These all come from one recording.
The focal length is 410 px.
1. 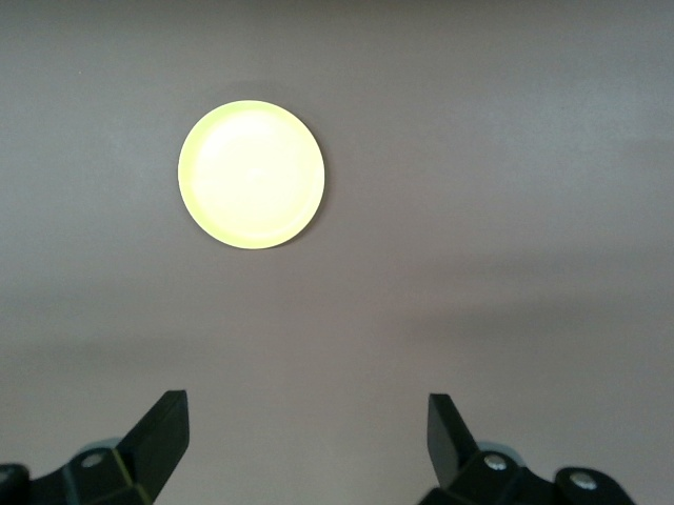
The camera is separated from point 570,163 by 530mm.
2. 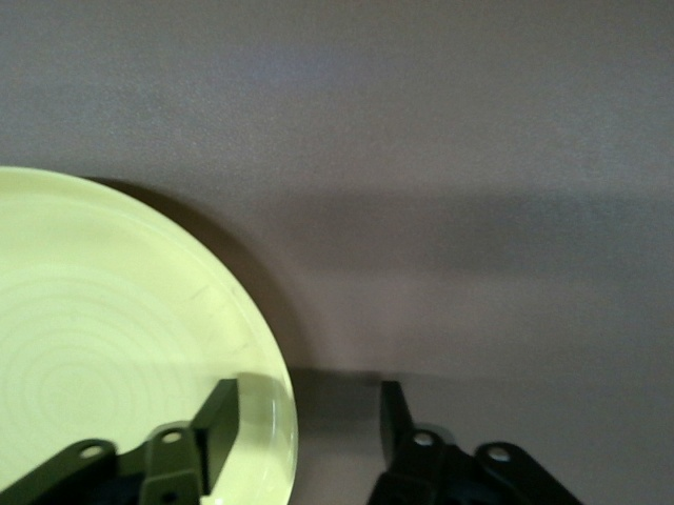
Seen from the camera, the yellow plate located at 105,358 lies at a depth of 159mm.
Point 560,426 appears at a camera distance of 164mm.
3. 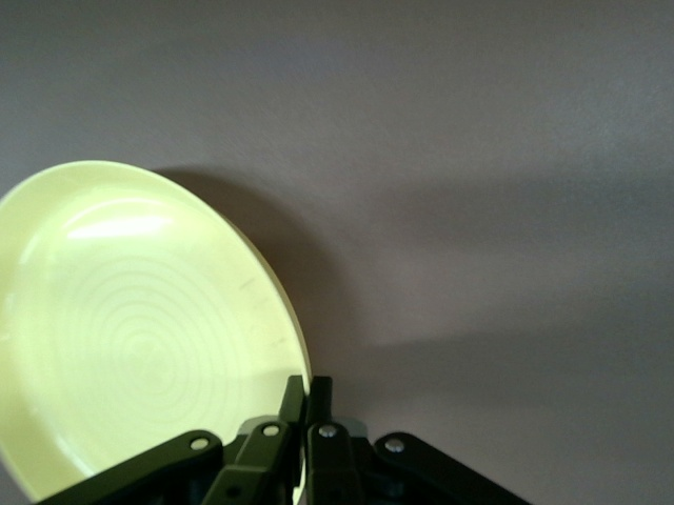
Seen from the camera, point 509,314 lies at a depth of 184mm.
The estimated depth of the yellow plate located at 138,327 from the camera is 191mm.
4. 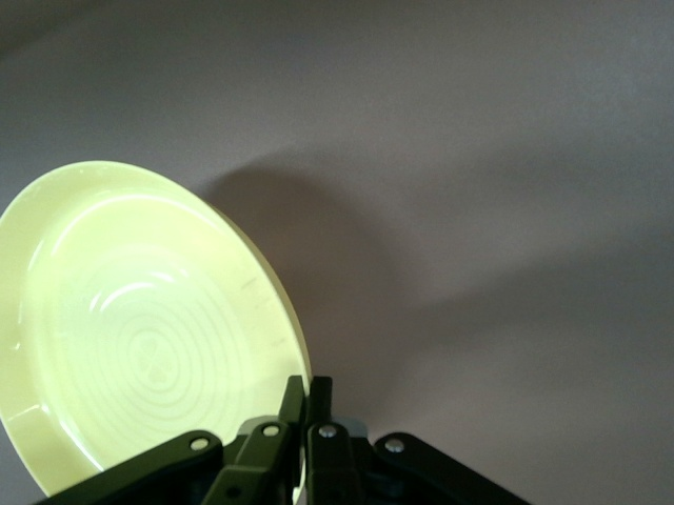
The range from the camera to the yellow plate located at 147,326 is 192mm.
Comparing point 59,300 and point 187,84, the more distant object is point 187,84.
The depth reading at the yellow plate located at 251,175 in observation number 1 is 531mm.
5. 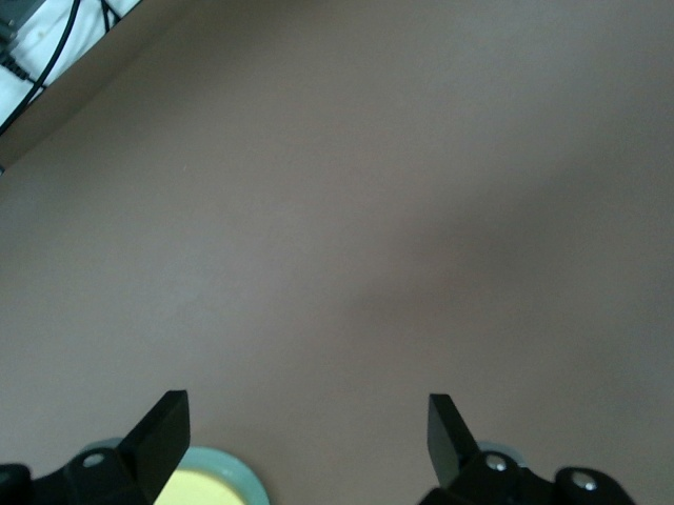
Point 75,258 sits 492mm from the camera.
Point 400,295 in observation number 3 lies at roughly 189mm from the camera.
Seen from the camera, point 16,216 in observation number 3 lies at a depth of 177mm.
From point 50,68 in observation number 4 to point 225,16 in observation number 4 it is 129mm.
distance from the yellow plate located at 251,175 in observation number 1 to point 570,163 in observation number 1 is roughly 419mm
